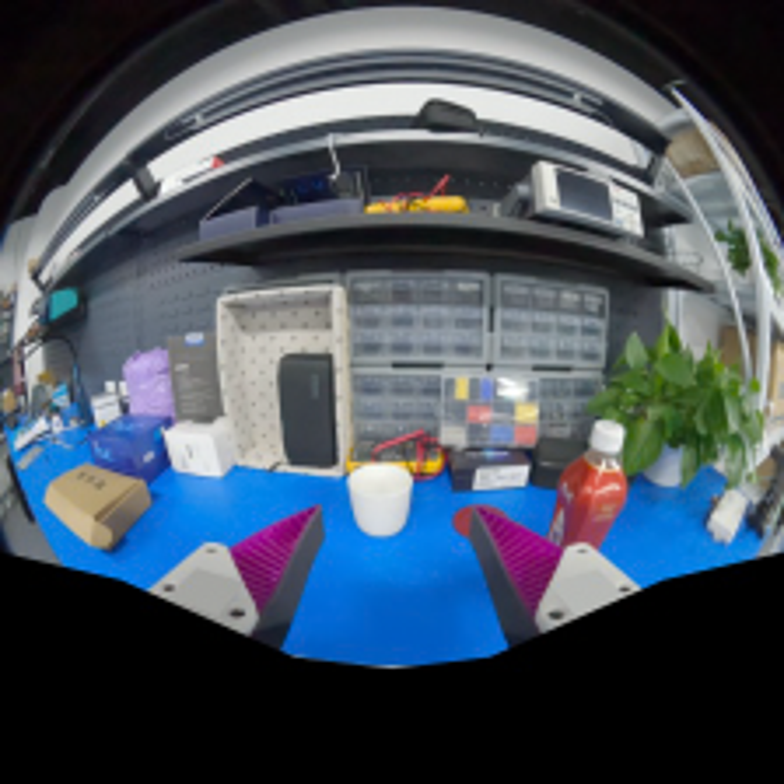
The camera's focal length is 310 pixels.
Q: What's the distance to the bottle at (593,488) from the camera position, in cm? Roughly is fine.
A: About 18 cm from the camera.
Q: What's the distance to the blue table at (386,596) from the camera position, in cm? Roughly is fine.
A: About 29 cm from the camera.
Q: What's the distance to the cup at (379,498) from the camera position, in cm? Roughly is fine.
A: About 36 cm from the camera.
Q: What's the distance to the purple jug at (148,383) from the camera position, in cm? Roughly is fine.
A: About 56 cm from the camera.
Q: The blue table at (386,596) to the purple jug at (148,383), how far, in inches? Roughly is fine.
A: Around 28 in, point to point.
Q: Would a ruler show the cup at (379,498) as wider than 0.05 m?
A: yes
